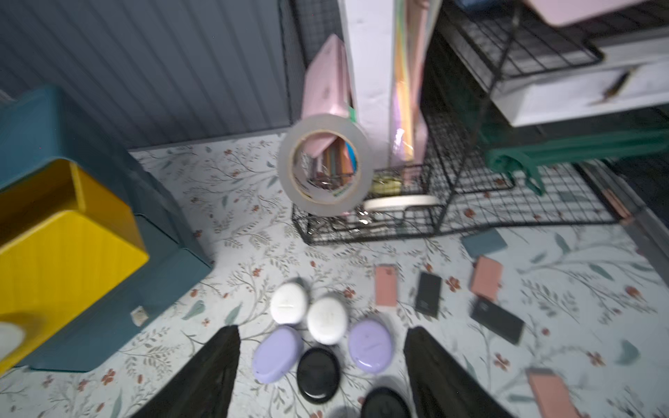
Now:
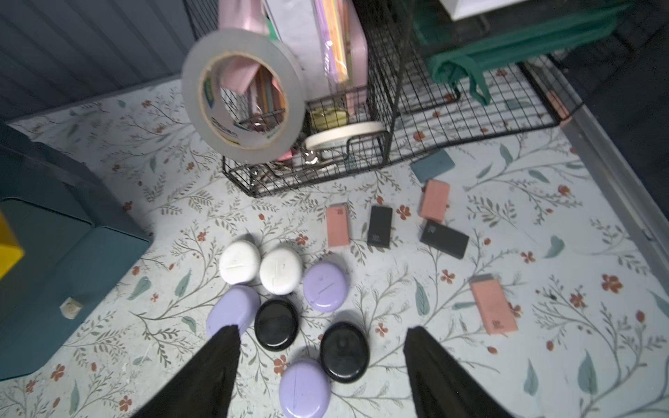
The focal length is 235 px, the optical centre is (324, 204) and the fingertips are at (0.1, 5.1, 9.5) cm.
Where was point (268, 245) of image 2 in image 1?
[316, 292]
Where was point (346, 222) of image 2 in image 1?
[394, 283]
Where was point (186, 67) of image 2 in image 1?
[286, 135]
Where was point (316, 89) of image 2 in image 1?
[379, 161]
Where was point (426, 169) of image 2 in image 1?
[477, 245]
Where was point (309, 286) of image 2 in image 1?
[355, 341]
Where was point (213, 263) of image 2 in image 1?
[263, 299]
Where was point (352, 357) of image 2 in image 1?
out of view
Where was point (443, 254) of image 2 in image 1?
[496, 336]
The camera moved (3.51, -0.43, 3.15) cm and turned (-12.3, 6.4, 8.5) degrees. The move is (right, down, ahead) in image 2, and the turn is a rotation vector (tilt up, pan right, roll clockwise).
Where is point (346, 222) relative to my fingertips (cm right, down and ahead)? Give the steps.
In image 1: (394, 283)
Lens distortion: small
Corrected for the turn = (394, 283) rotated by (12.3, -6.4, -8.5) degrees = (370, 220)
Shift in x = 370 - 346 = 24 px
Pixels from centre = 370 - 324 = 46 px
Depth = (focal length · move right - pixels from centre · move ahead) / shift = (235 · 3.51 - 46 · 3.15) / 24 = (824.85 - 144.9) / 24 = 679.95 / 24 = 28.3 cm
Right of the camera ≈ 2.7 cm
Down from the camera ≈ 2.0 cm
Offset = (right, down, depth) - fingertips = (2.7, 2.0, 28.3) - (0.1, 5.1, 9.5) = (2.6, -3.1, 18.8) cm
If I closed now, would that point be between the fingertips? no
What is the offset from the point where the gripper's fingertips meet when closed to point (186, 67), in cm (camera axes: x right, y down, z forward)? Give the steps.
In image 1: (286, 135)
Lens distortion: small
Corrected for the turn = (286, 135) rotated by (12.3, -6.4, -8.5) degrees = (238, 82)
Shift in x = 238 - 186 = 52 px
Pixels from centre = 238 - 324 = -86 px
Depth = (focal length · move right - pixels from centre · move ahead) / shift = (235 · 3.51 - (-86) · 3.15) / 52 = (824.85 - (-270.9)) / 52 = 1095.75 / 52 = 21.1 cm
Right of the camera ≈ -12.4 cm
Down from the camera ≈ -11.5 cm
Offset = (right, down, depth) - fingertips = (-12.4, -11.5, 21.1) - (0.1, 5.1, 9.5) = (-12.5, -16.6, 11.6) cm
If I closed now, would that point be between the fingertips? no
